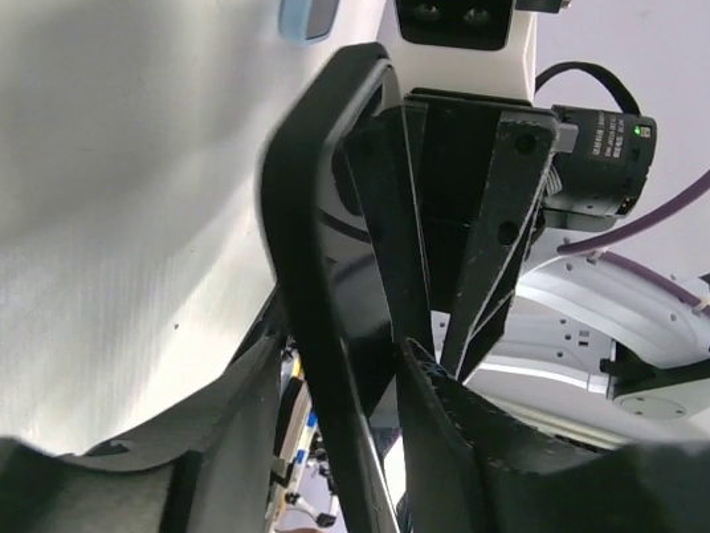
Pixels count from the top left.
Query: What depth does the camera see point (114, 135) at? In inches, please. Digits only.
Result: 4.8
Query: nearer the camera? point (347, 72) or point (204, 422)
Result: point (204, 422)
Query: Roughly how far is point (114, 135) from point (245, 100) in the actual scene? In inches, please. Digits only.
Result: 4.0
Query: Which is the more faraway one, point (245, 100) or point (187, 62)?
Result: point (245, 100)
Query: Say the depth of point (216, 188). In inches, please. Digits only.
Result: 8.4
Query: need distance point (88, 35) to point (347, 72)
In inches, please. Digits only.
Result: 2.1
